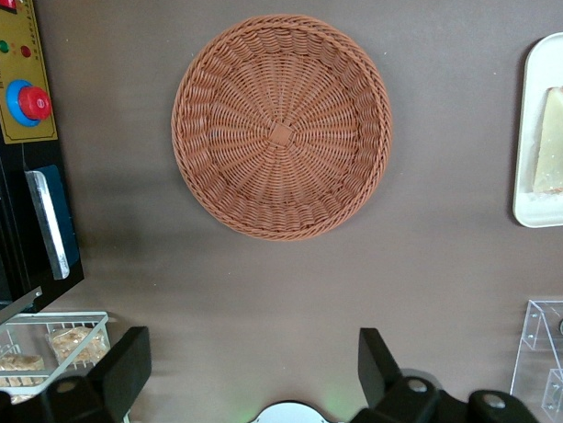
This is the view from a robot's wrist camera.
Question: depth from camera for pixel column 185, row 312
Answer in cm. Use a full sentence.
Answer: From the viewpoint of this photo, pixel column 185, row 312 is 63.2 cm away.

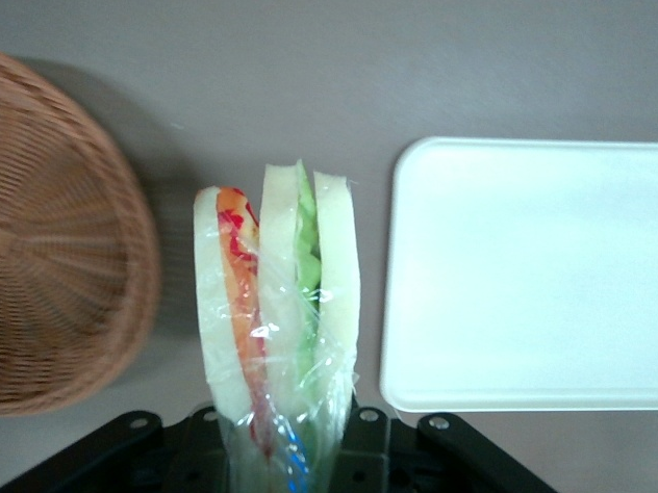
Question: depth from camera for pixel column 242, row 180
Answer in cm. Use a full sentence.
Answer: From the viewpoint of this photo, pixel column 242, row 180 is 34.0 cm away.

